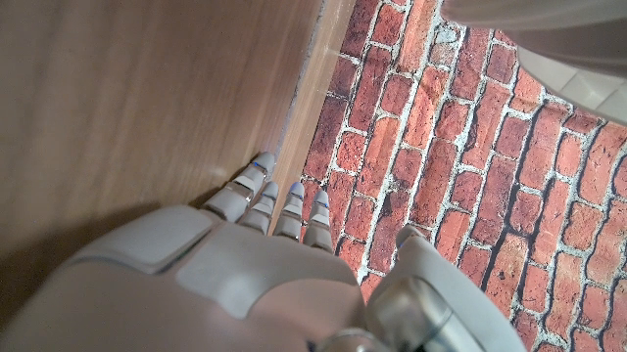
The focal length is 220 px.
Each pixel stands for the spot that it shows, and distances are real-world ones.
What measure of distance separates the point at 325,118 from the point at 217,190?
1.378ft

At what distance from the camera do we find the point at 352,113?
52.2 cm

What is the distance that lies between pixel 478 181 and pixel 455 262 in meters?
0.183

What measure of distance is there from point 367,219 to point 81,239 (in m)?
0.496

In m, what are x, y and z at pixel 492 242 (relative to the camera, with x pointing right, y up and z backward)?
(0.400, -0.123, -0.498)

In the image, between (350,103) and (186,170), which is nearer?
(186,170)

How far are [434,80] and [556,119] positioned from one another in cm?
28.6

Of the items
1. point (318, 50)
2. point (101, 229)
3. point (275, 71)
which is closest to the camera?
point (101, 229)

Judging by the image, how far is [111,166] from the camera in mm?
69

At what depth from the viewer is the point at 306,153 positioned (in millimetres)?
474

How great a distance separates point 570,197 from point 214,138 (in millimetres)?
738

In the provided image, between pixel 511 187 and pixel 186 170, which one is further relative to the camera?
pixel 511 187

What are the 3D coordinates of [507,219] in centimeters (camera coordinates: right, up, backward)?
(43.6, -7.6, -49.8)

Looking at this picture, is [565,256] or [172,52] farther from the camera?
[565,256]

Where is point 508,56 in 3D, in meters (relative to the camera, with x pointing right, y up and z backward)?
(0.446, 0.275, -0.507)

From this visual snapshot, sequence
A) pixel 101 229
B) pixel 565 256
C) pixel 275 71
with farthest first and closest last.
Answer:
pixel 565 256, pixel 275 71, pixel 101 229

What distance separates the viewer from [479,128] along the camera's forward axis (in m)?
0.505

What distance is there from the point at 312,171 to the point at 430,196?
0.932ft

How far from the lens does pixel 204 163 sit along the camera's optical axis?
0.117m

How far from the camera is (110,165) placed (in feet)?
0.225

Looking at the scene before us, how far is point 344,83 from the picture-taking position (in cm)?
52.4

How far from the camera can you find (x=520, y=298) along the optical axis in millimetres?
490

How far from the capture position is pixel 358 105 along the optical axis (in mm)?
522
